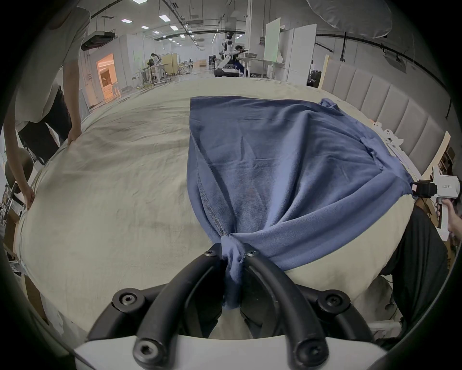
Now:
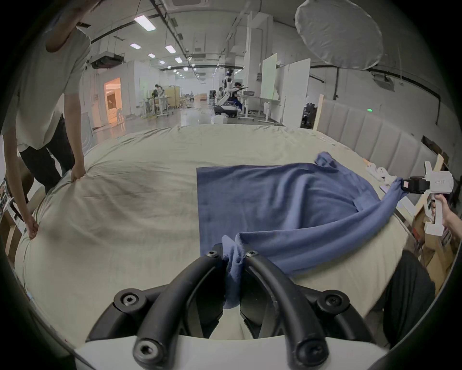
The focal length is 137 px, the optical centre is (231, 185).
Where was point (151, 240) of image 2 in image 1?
[136, 155]
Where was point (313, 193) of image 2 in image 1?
[317, 123]
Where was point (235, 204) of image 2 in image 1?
[230, 121]
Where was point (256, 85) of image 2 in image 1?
[259, 49]
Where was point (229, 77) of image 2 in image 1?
[229, 40]
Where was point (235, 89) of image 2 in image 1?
[236, 52]
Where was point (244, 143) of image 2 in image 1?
[244, 87]
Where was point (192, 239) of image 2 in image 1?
[178, 147]
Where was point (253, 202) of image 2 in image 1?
[251, 119]
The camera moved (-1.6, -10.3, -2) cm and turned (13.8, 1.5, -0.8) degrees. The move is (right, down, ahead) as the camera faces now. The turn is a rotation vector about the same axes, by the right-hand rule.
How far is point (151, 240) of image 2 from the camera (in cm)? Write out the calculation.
Match in image 1: (136, 155)
Lens distortion: too large to triangulate
Depth by eye ≈ 20.6 cm
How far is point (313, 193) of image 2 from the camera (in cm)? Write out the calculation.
Match in image 1: (317, 123)
Lens distortion: too large to triangulate
Depth by eye ≈ 33.7 cm
